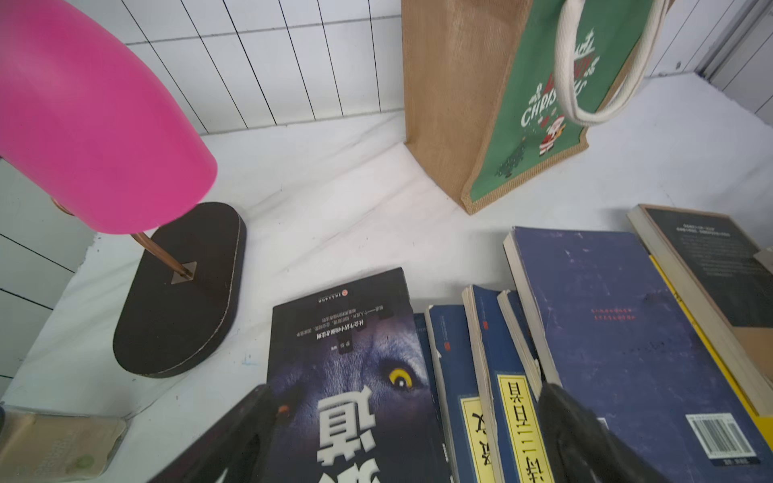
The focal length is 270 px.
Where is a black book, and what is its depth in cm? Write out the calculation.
Pixel: (347, 359)
Endpoints: (267, 375), (427, 375)
Size in the image = 427 - 267 = 160 px
Actual size ≈ 14.5 cm
Depth = focal length × actual size / size in the image = 270 × 14.5 / 160 = 24.5 cm
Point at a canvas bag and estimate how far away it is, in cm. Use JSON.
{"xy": [502, 105], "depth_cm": 26.5}
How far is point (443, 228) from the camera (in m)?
0.368
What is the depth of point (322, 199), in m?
0.401
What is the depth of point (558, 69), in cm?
23.0
